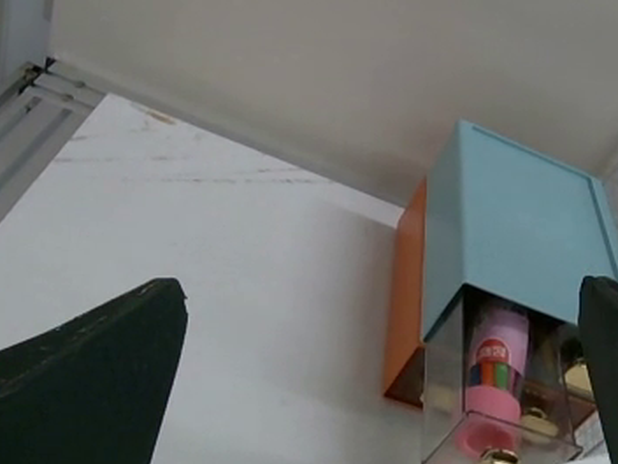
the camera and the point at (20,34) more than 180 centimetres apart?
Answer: no
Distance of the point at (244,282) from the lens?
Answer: About 60.2 centimetres from the camera.
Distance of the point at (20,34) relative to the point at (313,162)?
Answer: approx 33.5 centimetres
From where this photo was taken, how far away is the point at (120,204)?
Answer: Depth: 61.9 centimetres.
